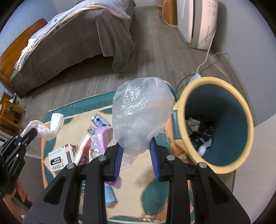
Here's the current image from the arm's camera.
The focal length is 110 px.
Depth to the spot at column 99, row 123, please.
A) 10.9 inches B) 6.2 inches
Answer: A)
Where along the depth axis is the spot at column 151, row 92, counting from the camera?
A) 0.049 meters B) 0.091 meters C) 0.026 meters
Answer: B)
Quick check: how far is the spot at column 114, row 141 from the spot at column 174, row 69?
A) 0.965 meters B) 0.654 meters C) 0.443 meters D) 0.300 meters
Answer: B)
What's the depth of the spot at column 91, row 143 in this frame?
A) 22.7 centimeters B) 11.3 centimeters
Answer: A)
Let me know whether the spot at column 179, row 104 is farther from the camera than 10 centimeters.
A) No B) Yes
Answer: B)
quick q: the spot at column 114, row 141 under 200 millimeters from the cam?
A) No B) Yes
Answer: B)
